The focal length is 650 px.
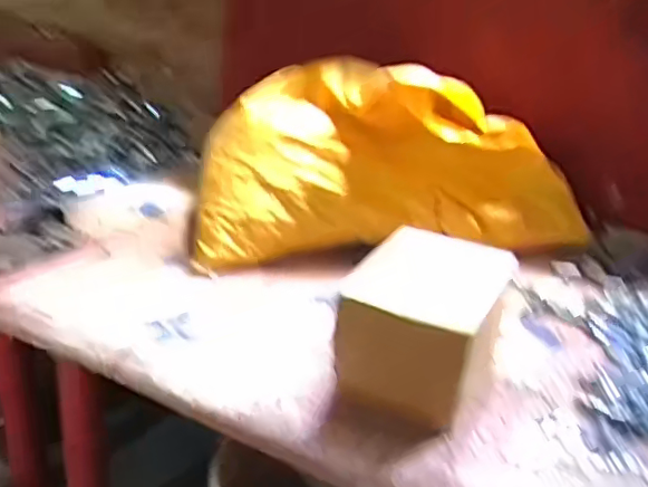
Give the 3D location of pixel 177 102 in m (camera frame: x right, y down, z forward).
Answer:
(-0.289, -0.279, 1.283)

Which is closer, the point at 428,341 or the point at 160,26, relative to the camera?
the point at 428,341

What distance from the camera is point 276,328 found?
75.0 centimetres

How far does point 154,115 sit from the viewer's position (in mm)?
1260

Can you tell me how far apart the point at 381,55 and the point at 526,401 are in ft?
3.513

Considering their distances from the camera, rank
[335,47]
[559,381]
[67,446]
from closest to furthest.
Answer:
[559,381]
[67,446]
[335,47]

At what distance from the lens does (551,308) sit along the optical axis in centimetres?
84.5

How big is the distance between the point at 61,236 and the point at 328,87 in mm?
427

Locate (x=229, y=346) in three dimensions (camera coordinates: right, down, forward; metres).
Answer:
(-0.104, 0.113, 0.714)

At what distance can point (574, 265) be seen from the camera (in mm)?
929

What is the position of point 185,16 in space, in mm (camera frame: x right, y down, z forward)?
(-268, -440, 1258)

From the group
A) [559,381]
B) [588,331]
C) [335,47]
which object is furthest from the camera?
[335,47]

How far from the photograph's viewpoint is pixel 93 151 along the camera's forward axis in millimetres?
1137

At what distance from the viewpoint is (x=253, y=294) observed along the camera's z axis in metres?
0.844

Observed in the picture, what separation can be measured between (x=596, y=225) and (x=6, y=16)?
1.279 metres

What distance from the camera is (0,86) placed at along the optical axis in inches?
51.79

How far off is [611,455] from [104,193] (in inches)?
32.34

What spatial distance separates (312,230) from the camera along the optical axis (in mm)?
890

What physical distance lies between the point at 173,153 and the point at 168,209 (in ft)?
0.633

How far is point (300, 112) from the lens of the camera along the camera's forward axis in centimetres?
93.8

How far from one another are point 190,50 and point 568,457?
99.7cm

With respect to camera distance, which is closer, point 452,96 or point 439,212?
point 452,96
